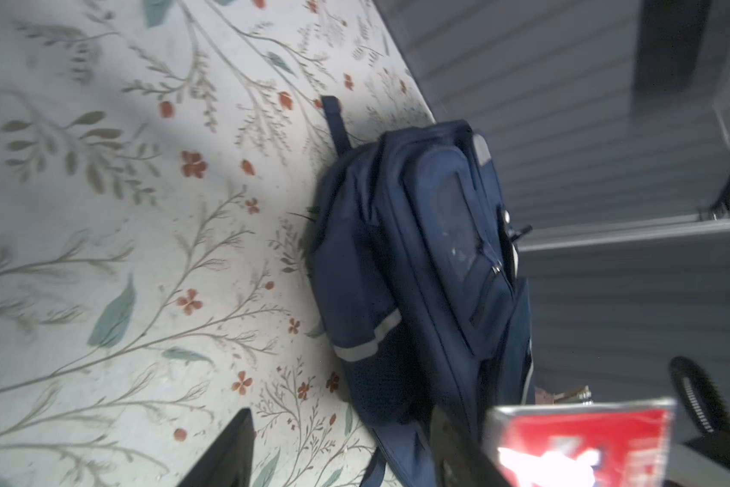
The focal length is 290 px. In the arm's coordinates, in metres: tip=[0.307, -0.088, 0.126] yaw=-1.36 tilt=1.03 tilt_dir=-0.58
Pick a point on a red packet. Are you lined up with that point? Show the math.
Red packet: pixel (582, 457)
Where the gripper would land if lowered straight down: (186, 378)
Offset right in the picture ≈ 0.071 m
Offset up in the picture ≈ -0.016 m
Picture right, in the arm's axes = (cos(yaw), sin(yaw)) = (cos(-1.36), sin(-1.36)) = (0.209, -0.978)
Picture up, in the arm's axes = (-sin(yaw), cos(yaw)) = (0.978, 0.209)
Move = offset right × picture right + offset up × picture up = 0.071 × (0.209, -0.978) + (-0.016) × (0.978, 0.209) = (-0.001, -0.073) m
Goal = tip + move = (0.307, -0.088) + (-0.001, -0.073) = (0.306, -0.161) m
Length of the move = √((-0.001)² + (-0.073)²) = 0.073 m
Lined up (within 0.02 m)? 0.073 ≥ 0.02, so no
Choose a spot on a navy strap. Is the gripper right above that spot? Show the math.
Navy strap: pixel (330, 104)
Where the gripper would land if lowered straight down: (186, 378)
Offset right in the picture ≈ 0.112 m
Offset up in the picture ≈ 0.224 m
Picture right, in the arm's axes = (cos(yaw), sin(yaw)) = (cos(-1.36), sin(-1.36)) = (0.209, -0.978)
Picture up, in the arm's axes = (-sin(yaw), cos(yaw)) = (0.978, 0.209)
Move = offset right × picture right + offset up × picture up = 0.112 × (0.209, -0.978) + 0.224 × (0.978, 0.209) = (0.242, -0.063) m
Goal = tip + move = (0.307, -0.088) + (0.242, -0.063) = (0.549, -0.151) m
Length of the move = √(0.242² + (-0.063)²) = 0.250 m
Lined up (within 0.02 m)? 0.250 ≥ 0.02, so no
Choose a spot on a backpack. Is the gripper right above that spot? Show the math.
Backpack: pixel (422, 294)
Where the gripper would land if lowered straight down: (186, 378)
Offset right in the picture ≈ 0.135 m
Offset up in the picture ≈ 0.048 m
Picture right, in the arm's axes = (cos(yaw), sin(yaw)) = (cos(-1.36), sin(-1.36)) = (0.209, -0.978)
Picture up, in the arm's axes = (-sin(yaw), cos(yaw)) = (0.978, 0.209)
Move = offset right × picture right + offset up × picture up = 0.135 × (0.209, -0.978) + 0.048 × (0.978, 0.209) = (0.075, -0.122) m
Goal = tip + move = (0.307, -0.088) + (0.075, -0.122) = (0.382, -0.210) m
Length of the move = √(0.075² + (-0.122)²) = 0.143 m
Lined up (within 0.02 m)? 0.143 ≥ 0.02, so no
